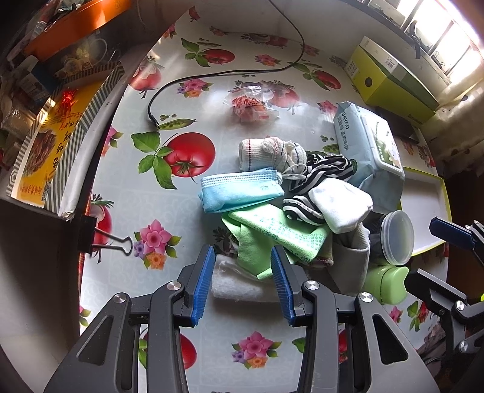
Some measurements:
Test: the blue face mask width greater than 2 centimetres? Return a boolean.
True
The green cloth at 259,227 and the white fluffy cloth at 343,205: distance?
8.4 centimetres or so.
